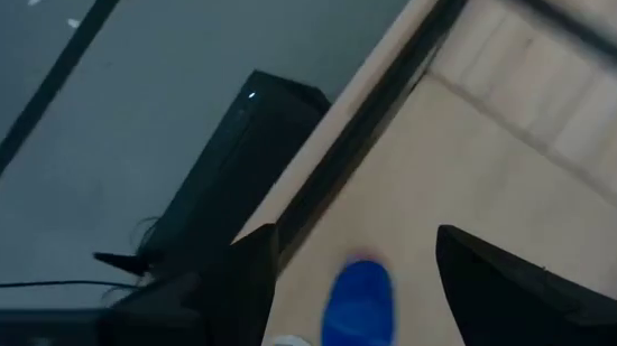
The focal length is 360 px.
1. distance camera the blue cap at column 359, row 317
About 18.2 centimetres
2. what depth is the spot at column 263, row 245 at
About 8.8 centimetres
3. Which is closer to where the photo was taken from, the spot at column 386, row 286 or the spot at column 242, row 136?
The spot at column 386, row 286
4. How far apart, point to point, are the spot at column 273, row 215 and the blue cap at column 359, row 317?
About 14.4 centimetres
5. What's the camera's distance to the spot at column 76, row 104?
About 132.7 centimetres
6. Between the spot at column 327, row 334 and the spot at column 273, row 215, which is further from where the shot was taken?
The spot at column 273, row 215
